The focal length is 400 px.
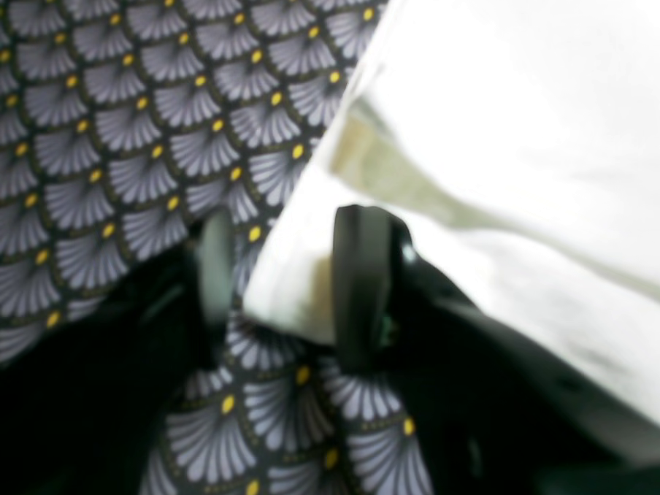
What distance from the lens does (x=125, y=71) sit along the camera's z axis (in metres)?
0.19

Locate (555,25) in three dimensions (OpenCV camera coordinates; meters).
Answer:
(0.105, -0.104, 0.199)

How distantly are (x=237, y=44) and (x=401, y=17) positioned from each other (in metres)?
0.08

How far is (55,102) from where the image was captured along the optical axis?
179 mm

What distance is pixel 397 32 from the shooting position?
19.6 cm

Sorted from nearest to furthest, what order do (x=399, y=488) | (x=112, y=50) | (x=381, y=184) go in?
(x=399, y=488), (x=381, y=184), (x=112, y=50)

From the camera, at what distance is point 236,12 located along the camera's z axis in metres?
0.20

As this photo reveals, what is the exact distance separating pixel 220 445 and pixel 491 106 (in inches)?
6.96

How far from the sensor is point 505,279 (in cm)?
15.2

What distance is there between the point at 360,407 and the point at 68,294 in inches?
4.80

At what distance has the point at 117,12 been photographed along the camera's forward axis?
199 millimetres

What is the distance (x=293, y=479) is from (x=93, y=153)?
0.523 ft

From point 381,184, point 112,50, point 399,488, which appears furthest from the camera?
point 112,50

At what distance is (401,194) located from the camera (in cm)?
15.9

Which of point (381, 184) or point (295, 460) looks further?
point (381, 184)

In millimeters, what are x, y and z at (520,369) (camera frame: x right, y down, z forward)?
(28, 18, 62)

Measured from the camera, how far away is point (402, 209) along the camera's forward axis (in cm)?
15.9

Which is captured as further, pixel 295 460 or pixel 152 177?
pixel 152 177

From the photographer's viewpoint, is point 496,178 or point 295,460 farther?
point 496,178

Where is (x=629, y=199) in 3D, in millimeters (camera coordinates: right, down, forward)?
(116, -18, 167)

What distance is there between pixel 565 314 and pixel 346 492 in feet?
0.32

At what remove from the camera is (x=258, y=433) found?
0.14 metres

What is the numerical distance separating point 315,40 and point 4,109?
15.5 cm
